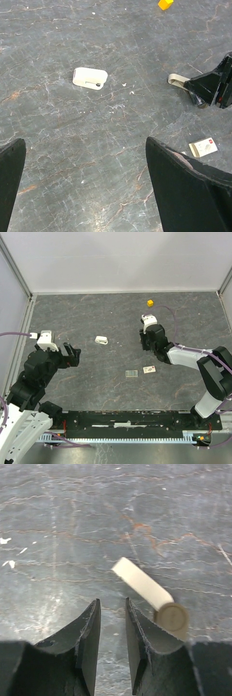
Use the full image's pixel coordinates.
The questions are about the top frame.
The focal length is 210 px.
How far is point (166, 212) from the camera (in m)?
0.111
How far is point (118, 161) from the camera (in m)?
0.396
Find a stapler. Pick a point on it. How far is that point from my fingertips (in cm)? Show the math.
Where the fingertips would meet: at (84, 142), depth ≈ 14.9 cm
Stapler: at (90, 78), depth ≈ 41.0 cm
Forward = object depth - fingertip depth = 41.0 - 14.9 = 26.1 cm
Right of the fingertips ≈ 0.7 cm
Down from the fingertips ≈ -9.4 cm
Straight-line distance = √(forward² + right² + down²) = √(26.1² + 0.7² + (-9.4)²) = 27.7 cm
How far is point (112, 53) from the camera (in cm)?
48.5
